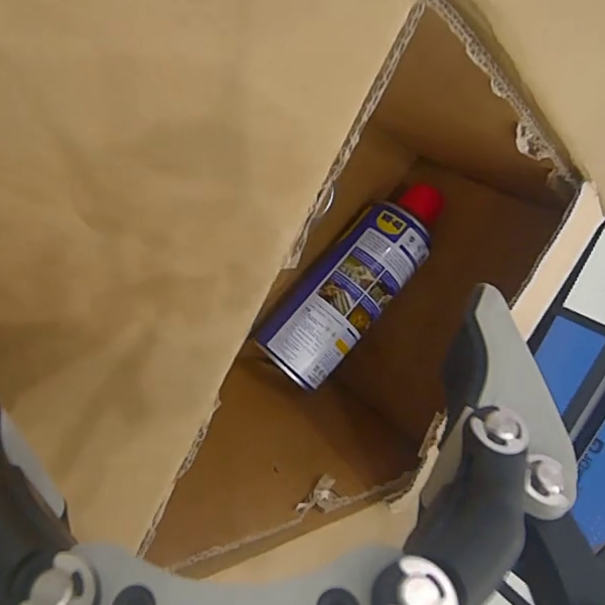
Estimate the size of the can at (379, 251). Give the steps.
Physical size ≈ 20.5 cm
Endpoints: (279, 367), (434, 188)
Apparent size = √((434 − 279)² + (367 − 188)²) = 237 px
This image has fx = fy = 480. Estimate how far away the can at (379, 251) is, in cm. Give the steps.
Distance from the camera = focal length × physical size ÷ apparent size = 480 × 20.5 ÷ 237 = 41.5 cm
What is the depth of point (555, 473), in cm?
7.9
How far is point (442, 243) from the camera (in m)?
0.41
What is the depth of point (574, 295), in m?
2.70
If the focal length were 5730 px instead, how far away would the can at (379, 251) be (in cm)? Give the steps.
Distance from the camera = focal length × physical size ÷ apparent size = 5730 × 20.5 ÷ 237 = 495.6 cm
